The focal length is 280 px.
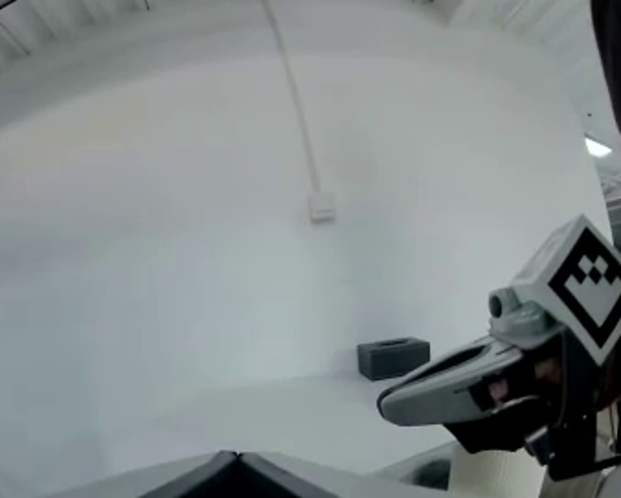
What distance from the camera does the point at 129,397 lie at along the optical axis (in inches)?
29.34

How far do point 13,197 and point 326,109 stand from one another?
1373 millimetres

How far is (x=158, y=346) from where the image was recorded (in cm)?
81.2

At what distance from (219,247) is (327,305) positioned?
42.7 cm

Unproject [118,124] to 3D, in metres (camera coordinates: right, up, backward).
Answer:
(-0.735, 0.558, -0.956)

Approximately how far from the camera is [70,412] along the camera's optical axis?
0.672 meters

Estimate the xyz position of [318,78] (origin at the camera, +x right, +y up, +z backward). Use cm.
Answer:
(6.1, 72.0, -115.9)

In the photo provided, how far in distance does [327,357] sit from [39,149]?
4.907 feet

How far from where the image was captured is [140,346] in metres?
0.797

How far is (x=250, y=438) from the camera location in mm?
506

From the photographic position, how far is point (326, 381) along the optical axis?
0.858 metres

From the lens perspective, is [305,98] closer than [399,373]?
No

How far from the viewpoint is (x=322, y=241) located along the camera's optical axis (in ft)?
3.297

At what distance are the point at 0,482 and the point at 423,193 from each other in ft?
7.720

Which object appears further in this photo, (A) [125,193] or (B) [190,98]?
(B) [190,98]

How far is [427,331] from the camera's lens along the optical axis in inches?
40.31

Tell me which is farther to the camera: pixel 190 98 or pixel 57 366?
pixel 190 98

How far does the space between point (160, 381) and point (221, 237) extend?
558 millimetres

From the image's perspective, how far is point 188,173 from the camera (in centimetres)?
96.3

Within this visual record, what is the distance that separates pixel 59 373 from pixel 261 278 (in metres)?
0.883

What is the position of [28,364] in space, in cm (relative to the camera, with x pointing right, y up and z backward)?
(-110.8, -40.7, -66.9)
